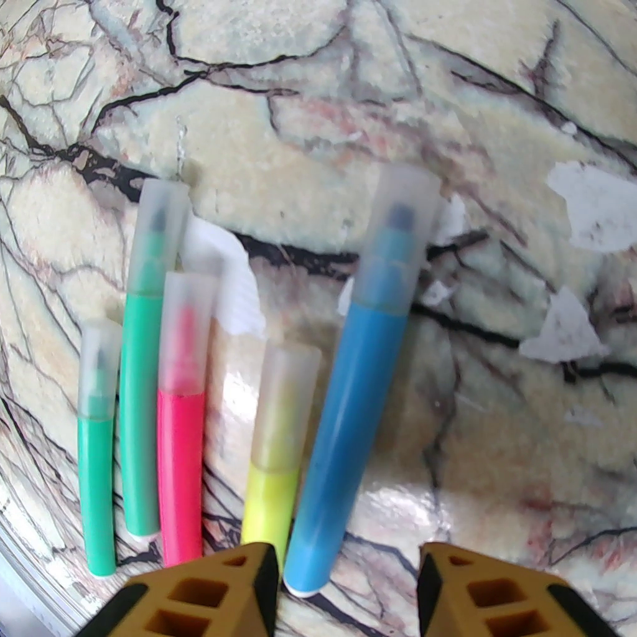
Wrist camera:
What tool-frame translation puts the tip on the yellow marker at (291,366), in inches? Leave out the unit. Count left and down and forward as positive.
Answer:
[0.7, -0.9, 1.4]
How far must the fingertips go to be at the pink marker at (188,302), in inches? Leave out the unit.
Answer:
3.1
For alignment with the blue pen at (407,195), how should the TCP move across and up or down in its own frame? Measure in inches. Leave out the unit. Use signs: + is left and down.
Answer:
[-0.5, -2.6]
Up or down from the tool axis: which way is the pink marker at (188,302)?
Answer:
up
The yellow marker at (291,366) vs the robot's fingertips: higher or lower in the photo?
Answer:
higher
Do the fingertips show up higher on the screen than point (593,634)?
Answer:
yes
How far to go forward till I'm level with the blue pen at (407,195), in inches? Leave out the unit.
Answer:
1.9
